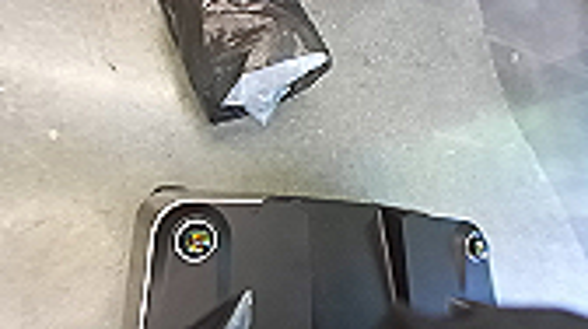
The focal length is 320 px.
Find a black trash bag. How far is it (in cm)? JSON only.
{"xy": [257, 57], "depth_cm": 57.0}
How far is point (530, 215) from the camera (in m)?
1.25
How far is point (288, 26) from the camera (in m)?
0.60
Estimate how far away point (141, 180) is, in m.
0.67
